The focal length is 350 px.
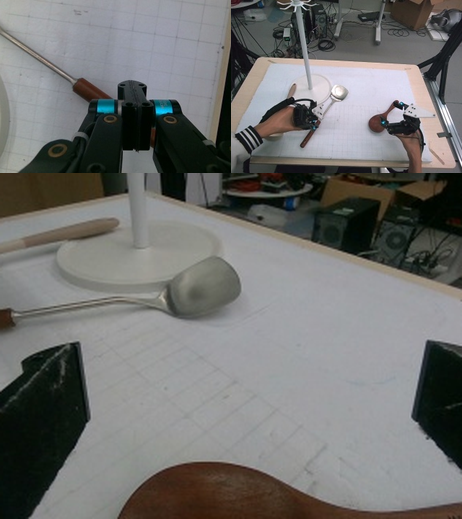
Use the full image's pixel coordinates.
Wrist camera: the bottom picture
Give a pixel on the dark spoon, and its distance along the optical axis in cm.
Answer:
(290, 505), 17.0 cm

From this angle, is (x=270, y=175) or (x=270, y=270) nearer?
(x=270, y=270)

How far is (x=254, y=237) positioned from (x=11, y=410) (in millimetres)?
484

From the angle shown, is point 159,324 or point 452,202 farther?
point 452,202

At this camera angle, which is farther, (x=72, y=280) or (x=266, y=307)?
(x=72, y=280)

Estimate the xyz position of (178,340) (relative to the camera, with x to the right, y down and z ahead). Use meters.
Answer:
(-0.045, -0.005, 0.296)

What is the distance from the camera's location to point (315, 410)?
240mm

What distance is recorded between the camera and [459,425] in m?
0.080

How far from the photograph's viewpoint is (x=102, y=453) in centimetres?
20.4

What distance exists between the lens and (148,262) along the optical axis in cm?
39.9

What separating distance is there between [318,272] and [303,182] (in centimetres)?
292.4

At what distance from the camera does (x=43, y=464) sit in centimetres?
6.8

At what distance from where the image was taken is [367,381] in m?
0.264

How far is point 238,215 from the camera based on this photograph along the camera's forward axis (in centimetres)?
268.4

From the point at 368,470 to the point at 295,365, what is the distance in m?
0.095

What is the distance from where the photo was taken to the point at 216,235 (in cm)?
47.1

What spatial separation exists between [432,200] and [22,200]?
2.567 metres

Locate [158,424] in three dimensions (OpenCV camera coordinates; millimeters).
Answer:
(-48, 51, 224)
